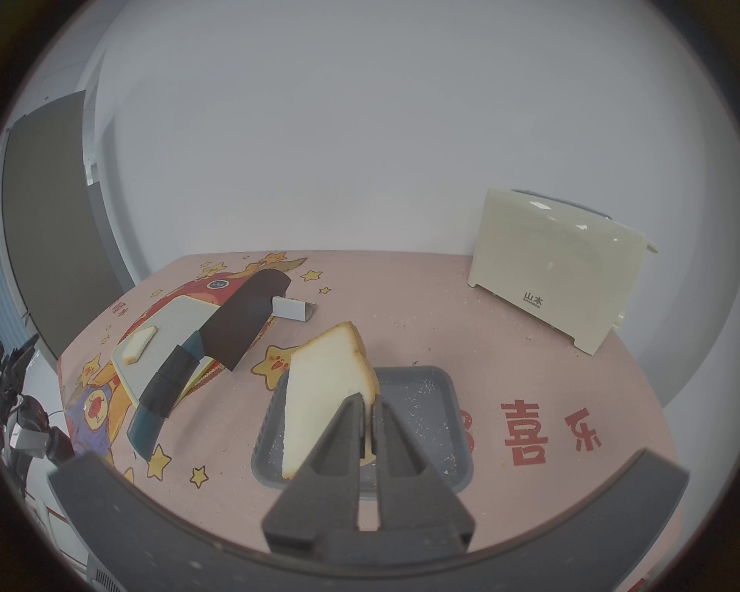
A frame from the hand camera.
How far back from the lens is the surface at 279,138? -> Close to 13.7 inches.
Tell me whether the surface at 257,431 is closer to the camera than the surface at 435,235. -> yep
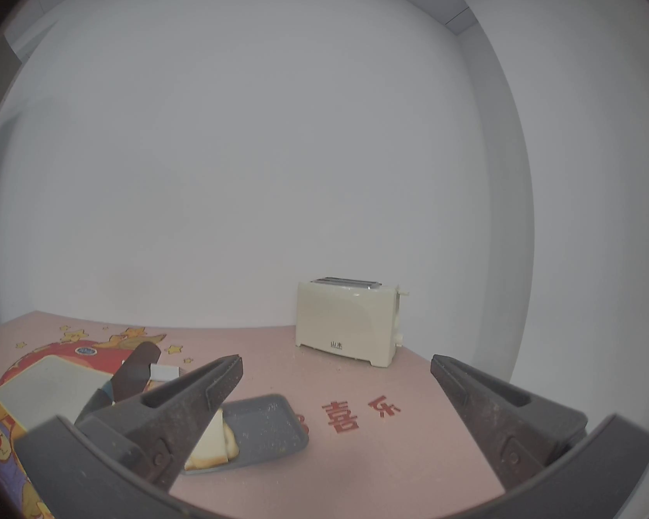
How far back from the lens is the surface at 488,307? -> Close to 37.5 inches.
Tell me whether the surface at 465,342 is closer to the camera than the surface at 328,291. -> nope
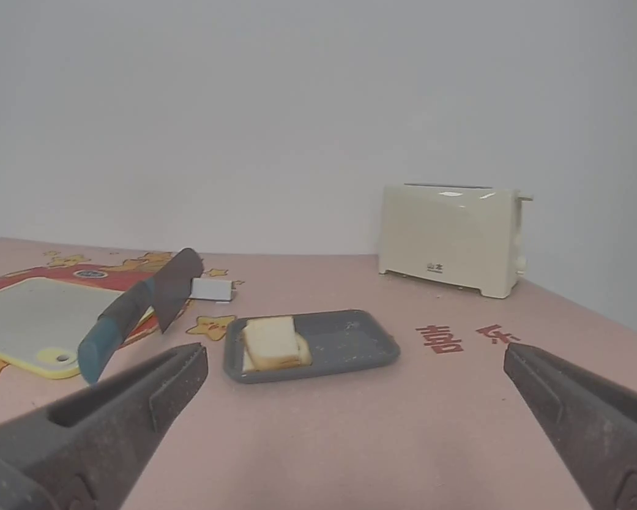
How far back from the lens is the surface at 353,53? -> Close to 23.0 inches.
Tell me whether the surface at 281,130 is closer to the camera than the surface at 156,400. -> nope
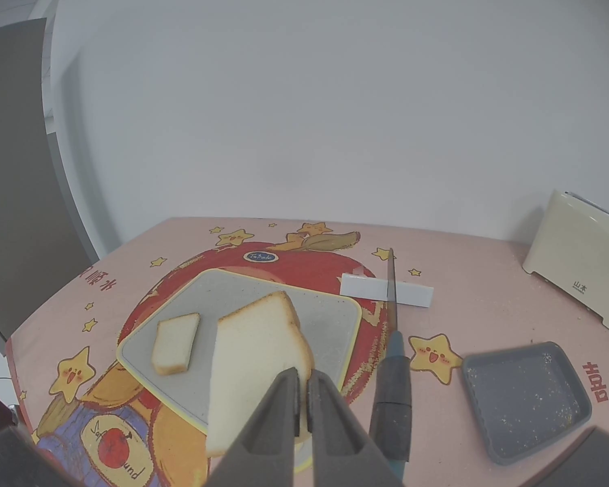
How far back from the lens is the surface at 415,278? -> Close to 11.4 inches.
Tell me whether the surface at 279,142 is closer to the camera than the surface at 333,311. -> nope
